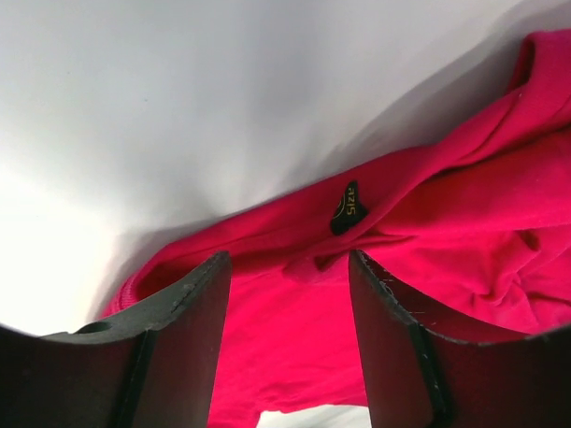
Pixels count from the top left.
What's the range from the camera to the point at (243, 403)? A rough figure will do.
33 centimeters
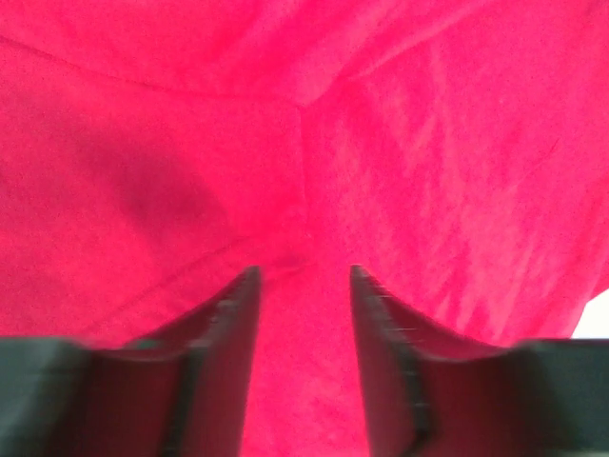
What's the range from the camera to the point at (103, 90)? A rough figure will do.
15 centimeters
